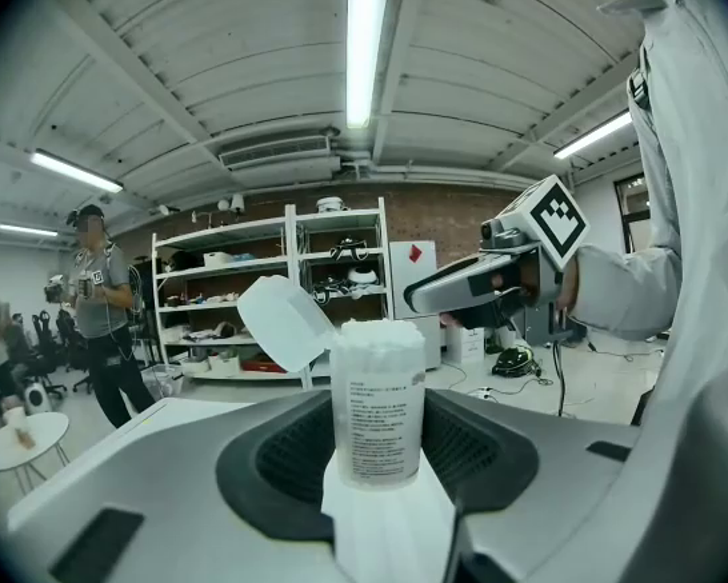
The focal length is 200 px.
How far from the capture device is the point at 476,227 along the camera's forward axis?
300.7 centimetres

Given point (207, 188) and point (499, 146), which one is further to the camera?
point (207, 188)

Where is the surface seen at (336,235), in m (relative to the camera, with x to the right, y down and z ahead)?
(-0.394, -0.801, 2.830)

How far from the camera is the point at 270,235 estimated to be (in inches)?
104.73

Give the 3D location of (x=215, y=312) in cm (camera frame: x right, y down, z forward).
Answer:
(-225.5, 32.2, 270.6)

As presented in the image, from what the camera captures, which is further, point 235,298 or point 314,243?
point 314,243

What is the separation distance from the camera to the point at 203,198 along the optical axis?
265.8cm

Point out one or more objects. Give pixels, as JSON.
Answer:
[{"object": "cotton swab container", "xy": [378, 410]}, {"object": "white swabs", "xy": [380, 339]}, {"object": "lid", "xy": [284, 320]}]

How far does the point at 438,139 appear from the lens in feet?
7.667

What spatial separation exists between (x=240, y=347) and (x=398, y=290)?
2.365 metres

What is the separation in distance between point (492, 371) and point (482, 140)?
315.0cm

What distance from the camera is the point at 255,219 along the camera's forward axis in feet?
9.078

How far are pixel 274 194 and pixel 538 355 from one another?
447.6cm

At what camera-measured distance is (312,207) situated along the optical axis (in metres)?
2.818

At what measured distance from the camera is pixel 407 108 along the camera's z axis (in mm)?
1798

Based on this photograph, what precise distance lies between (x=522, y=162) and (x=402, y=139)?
2240 mm

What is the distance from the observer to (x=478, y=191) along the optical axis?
3.005 metres

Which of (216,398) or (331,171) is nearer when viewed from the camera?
(216,398)
